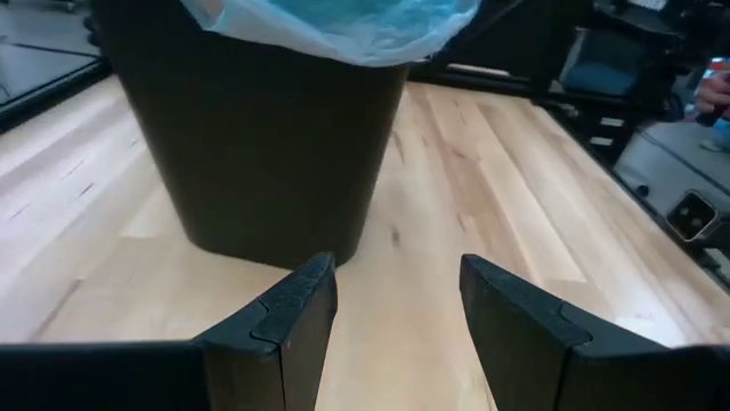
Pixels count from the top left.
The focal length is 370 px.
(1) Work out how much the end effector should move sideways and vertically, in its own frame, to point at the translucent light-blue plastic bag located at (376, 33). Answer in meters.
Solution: Left 0.006 m, up 0.073 m
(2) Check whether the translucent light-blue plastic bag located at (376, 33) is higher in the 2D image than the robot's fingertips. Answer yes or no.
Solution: Yes
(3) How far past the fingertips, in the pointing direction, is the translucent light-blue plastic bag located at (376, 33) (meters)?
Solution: ~0.084 m
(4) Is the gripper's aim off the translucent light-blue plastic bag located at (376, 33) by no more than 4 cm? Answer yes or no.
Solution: No
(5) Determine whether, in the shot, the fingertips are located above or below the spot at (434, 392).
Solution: Above
